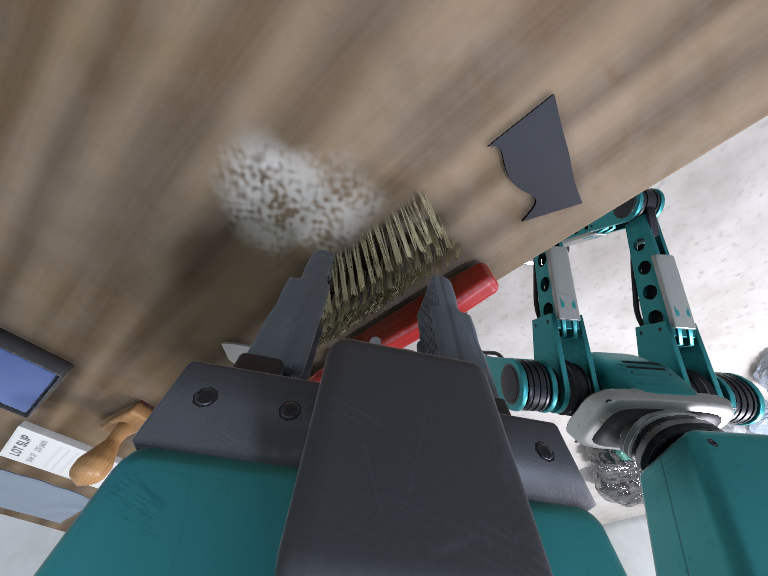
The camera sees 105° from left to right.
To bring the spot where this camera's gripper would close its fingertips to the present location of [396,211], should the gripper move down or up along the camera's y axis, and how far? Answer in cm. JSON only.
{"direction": "up", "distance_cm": 5.3}

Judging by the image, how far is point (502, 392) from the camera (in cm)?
51.2

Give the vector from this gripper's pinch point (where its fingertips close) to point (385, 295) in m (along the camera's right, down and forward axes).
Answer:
(0.004, 0.007, 0.058)

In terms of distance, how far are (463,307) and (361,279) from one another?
7.6 cm

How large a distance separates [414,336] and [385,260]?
0.227ft

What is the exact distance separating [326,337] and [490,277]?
0.421 feet

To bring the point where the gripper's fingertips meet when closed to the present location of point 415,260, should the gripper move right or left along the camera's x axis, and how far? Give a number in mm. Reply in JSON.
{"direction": "right", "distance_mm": 23}

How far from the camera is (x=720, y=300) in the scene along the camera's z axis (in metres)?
1.20

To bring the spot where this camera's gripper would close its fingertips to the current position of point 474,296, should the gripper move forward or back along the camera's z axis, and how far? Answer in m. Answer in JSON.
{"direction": "forward", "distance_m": 0.049}

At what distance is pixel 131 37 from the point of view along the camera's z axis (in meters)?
0.16

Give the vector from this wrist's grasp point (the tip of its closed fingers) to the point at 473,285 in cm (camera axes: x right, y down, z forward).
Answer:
(6.6, 0.0, 4.9)

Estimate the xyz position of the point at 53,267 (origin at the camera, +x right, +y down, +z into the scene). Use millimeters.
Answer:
(-270, -17, 239)

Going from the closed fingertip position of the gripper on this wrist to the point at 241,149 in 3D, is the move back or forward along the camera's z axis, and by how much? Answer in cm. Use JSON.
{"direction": "forward", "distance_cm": 3.0}

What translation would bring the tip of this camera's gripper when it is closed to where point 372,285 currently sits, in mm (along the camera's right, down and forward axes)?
(-4, 0, 31)

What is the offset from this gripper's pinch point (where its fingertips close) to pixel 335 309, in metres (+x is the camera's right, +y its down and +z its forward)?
(-0.034, 0.018, 0.062)

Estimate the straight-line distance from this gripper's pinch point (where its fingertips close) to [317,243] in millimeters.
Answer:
87

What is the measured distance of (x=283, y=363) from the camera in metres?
0.09

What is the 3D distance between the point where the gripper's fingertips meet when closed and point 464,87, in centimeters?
12.5

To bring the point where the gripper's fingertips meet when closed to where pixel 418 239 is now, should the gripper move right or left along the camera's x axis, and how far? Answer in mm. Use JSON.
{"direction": "right", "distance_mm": 24}

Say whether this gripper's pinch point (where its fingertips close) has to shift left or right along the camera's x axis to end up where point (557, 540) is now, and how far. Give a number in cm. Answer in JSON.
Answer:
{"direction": "right", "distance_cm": 3.5}
